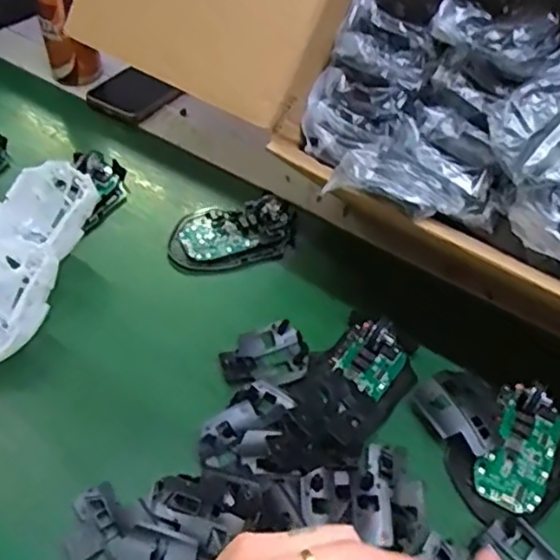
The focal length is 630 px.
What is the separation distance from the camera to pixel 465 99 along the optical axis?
1.369ft

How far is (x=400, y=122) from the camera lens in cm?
44.4

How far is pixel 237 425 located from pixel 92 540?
0.383 feet

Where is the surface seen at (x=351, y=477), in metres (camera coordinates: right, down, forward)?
(0.045, 0.124, 0.394)

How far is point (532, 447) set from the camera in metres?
0.433

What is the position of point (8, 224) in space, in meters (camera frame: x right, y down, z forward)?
(-0.231, -0.047, 0.525)

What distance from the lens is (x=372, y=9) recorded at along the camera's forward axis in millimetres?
438

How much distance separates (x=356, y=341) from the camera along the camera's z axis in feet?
1.567

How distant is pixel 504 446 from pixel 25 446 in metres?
0.341

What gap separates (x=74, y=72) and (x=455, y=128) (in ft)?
1.487

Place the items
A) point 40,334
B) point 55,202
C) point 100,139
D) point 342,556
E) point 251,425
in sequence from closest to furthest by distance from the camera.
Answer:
point 342,556, point 251,425, point 40,334, point 55,202, point 100,139

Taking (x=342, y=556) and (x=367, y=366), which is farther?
(x=367, y=366)

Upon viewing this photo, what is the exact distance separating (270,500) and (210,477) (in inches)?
1.60

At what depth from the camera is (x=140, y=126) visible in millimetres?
658

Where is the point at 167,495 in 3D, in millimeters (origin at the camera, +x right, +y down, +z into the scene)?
(-71, 136, 392)

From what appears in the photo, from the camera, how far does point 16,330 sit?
45.4 cm

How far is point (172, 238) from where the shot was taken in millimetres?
547

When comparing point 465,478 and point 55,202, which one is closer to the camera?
point 465,478

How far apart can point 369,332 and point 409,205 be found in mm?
125

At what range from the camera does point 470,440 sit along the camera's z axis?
425mm

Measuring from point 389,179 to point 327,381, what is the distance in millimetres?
152

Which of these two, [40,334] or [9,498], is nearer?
[9,498]

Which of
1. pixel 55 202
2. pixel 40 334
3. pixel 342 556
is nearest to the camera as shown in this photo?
pixel 342 556
